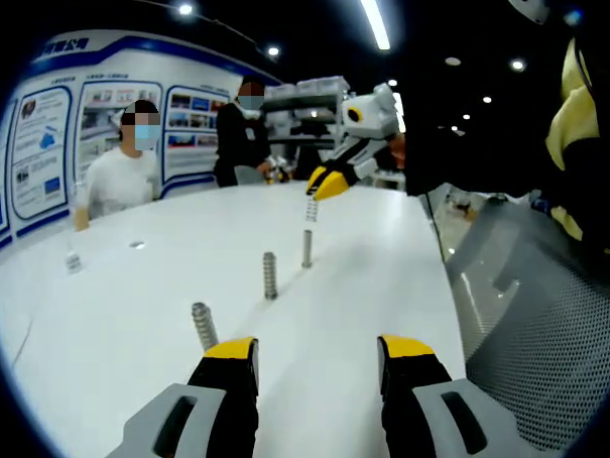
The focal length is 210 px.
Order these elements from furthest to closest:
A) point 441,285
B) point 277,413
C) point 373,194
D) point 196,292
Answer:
1. point 373,194
2. point 441,285
3. point 196,292
4. point 277,413

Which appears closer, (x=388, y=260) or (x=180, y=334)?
(x=180, y=334)

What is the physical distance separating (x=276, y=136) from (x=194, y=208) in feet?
6.947

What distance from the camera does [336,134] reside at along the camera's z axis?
219.8cm

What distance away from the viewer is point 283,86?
245.4 centimetres

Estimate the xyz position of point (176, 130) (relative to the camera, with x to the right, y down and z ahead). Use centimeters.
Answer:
(-139.4, -107.6, 184.1)

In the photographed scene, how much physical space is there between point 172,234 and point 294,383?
454mm

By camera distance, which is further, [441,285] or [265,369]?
[441,285]

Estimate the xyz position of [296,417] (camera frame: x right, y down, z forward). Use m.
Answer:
(-0.008, 0.132, 0.107)

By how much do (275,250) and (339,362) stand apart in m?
0.255

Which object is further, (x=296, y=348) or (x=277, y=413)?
(x=296, y=348)

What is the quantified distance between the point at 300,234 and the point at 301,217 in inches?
6.07

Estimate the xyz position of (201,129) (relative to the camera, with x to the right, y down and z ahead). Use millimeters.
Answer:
(-1236, -1184, 2127)

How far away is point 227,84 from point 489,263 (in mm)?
3124

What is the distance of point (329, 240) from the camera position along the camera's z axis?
44.6 centimetres

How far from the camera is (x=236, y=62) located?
2204mm

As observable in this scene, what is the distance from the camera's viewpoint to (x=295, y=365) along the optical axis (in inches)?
6.12

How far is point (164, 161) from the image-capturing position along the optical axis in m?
1.823

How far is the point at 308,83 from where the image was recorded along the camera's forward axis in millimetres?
2276

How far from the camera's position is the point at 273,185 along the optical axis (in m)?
1.413

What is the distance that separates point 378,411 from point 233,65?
11.013ft

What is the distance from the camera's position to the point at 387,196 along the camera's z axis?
1.174 metres

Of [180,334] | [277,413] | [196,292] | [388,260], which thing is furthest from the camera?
[388,260]
